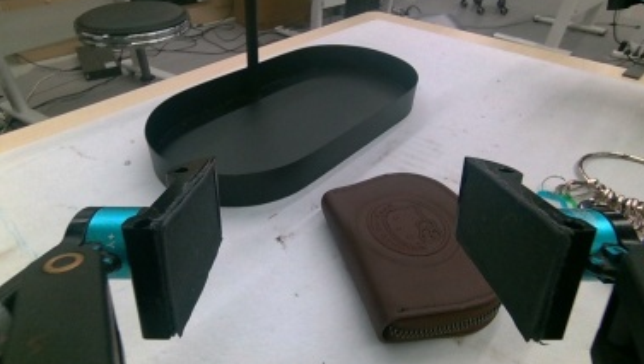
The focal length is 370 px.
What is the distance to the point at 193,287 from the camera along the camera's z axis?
87 millimetres

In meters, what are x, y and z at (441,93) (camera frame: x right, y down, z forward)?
(0.137, -0.102, 0.432)

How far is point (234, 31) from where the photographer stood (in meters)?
2.490

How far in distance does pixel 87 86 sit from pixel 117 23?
3.325 feet

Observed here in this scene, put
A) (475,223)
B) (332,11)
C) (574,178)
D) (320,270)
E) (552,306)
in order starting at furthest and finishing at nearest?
(332,11) > (574,178) > (320,270) > (475,223) > (552,306)

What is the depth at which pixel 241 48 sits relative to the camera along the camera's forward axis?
225.1 centimetres

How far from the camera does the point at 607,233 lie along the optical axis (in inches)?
3.17

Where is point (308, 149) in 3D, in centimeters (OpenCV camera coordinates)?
(-1.2, -2.9, 32.8)

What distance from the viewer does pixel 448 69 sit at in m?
0.487

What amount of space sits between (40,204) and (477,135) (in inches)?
14.74

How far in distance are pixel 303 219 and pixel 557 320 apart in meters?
0.194

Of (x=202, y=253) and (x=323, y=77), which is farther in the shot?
(x=323, y=77)

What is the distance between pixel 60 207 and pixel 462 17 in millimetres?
3192

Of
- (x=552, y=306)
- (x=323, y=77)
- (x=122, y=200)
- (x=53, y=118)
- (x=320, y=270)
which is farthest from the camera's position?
(x=323, y=77)

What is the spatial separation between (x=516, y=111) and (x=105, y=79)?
2023 millimetres

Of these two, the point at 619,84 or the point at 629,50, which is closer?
the point at 619,84

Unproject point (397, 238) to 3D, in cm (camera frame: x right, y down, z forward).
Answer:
(4.3, 3.3, 21.7)

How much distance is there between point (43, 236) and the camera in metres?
0.238

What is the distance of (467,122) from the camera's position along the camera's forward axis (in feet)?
1.247

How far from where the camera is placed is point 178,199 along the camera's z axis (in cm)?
8.3

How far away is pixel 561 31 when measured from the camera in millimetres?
2318

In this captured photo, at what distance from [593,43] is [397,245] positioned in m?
3.106

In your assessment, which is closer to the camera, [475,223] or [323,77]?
[475,223]
